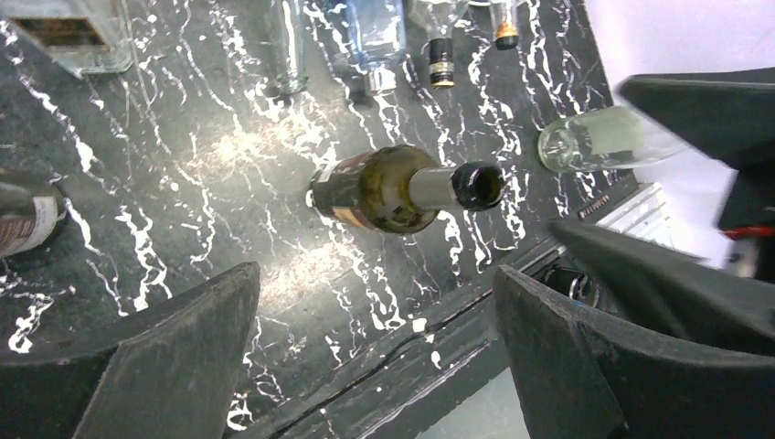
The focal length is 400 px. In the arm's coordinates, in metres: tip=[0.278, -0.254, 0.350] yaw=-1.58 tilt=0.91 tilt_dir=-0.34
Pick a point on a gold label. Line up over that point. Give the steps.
Gold label: pixel (58, 32)
Where the gripper would land: (263, 228)
Gap right in the picture ≈ -0.159 m
Gap up in the picture ≈ 0.152 m
Picture right, in the arm's axes = (cos(yaw), sin(yaw)) = (cos(-1.58), sin(-1.58)) = (-0.009, -1.000)
Picture up, in the arm's axes = (-sin(yaw), cos(yaw)) = (1.000, -0.009)
Move = gap right × picture right + gap up × picture up = -0.159 × (-0.009, -1.000) + 0.152 × (1.000, -0.009) = (0.153, 0.158) m
Target = tip + move = (0.278, -0.254) + (0.153, 0.158) = (0.431, -0.096) m
Length of the move = √(0.153² + 0.158²) = 0.220 m
Lined up already (within 0.02 m)? 0.220 ≥ 0.02, so no
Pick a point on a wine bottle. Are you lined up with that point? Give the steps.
Wine bottle: pixel (33, 214)
Where the gripper would land: (263, 228)
Gap right in the picture ≈ -0.184 m
Gap up in the picture ≈ 0.017 m
Picture right, in the arm's axes = (cos(yaw), sin(yaw)) = (cos(-1.58), sin(-1.58)) = (-0.009, -1.000)
Picture up, in the arm's axes = (-sin(yaw), cos(yaw)) = (1.000, -0.009)
Move = gap right × picture right + gap up × picture up = -0.184 × (-0.009, -1.000) + 0.017 × (1.000, -0.009) = (0.019, 0.184) m
Target = tip + move = (0.278, -0.254) + (0.019, 0.184) = (0.297, -0.070) m
Length of the move = √(0.019² + 0.184²) = 0.185 m
Lined up (within 0.02 m)? 0.185 ≥ 0.02, so no
